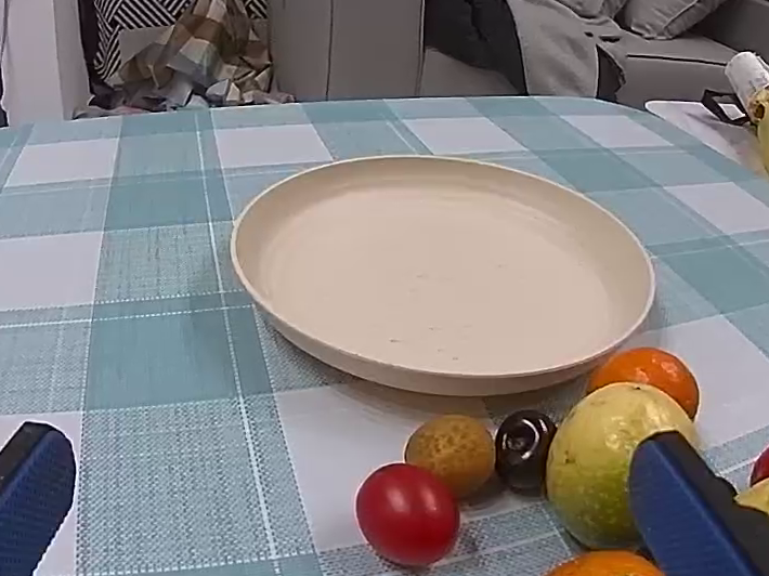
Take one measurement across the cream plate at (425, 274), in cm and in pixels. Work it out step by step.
True size ≈ 19.0 cm
Edges: (233, 261), (654, 291)
Apparent size = √((654 − 233)² + (291 − 261)²) = 422 px
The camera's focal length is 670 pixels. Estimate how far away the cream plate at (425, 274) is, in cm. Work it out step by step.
Depth = focal length × true size / apparent size = 670 × 19.0 / 422 = 30.2 cm
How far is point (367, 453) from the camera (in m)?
0.225
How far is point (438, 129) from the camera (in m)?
0.518
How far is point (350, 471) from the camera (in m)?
0.217
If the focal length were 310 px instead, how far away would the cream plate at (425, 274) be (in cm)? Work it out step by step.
Depth = focal length × true size / apparent size = 310 × 19.0 / 422 = 14.0 cm
